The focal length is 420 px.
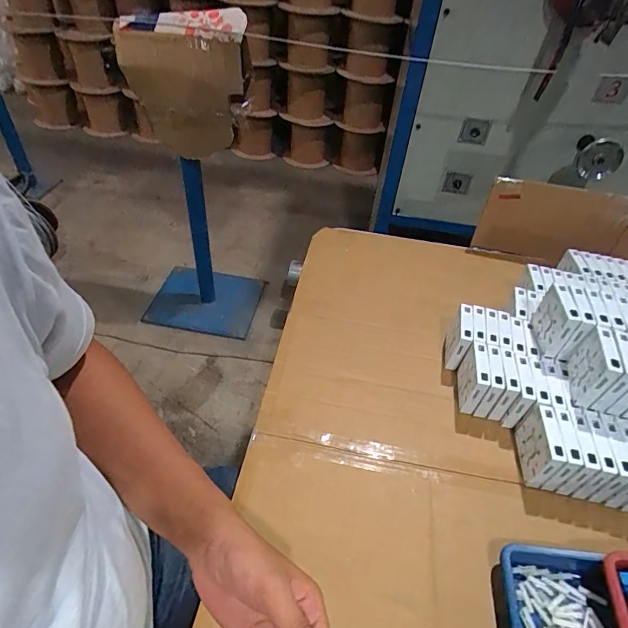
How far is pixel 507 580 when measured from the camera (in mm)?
499

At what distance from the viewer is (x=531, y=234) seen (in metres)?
1.069

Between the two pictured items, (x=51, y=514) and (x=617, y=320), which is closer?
(x=51, y=514)

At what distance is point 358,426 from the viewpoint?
2.162 feet

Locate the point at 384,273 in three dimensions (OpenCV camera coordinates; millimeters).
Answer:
(165, -95, 983)

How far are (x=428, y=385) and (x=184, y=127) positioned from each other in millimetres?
1017

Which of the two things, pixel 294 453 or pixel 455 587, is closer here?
pixel 455 587

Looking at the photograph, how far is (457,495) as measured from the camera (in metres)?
0.596

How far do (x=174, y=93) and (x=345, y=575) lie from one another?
1.226m

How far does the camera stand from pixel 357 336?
0.779 metres

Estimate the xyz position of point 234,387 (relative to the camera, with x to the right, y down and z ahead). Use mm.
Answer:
(-295, 273, 1543)

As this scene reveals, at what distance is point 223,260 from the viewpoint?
6.657 feet

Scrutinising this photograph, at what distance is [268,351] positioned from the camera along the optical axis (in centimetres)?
166.8

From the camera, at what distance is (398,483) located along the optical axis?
60.1 centimetres

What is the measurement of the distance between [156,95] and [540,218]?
108.1cm

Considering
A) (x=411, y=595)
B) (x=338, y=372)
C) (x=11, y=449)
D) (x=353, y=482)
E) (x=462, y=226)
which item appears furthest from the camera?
(x=462, y=226)

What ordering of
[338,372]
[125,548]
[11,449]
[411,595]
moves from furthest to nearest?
[338,372] → [411,595] → [125,548] → [11,449]

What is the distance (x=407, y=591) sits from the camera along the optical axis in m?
0.504

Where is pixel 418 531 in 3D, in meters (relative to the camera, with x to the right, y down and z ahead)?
(0.138, 0.289, 0.556)

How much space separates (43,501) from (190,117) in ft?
3.976

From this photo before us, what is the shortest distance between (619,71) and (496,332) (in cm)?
97.2

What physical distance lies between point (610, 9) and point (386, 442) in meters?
1.057
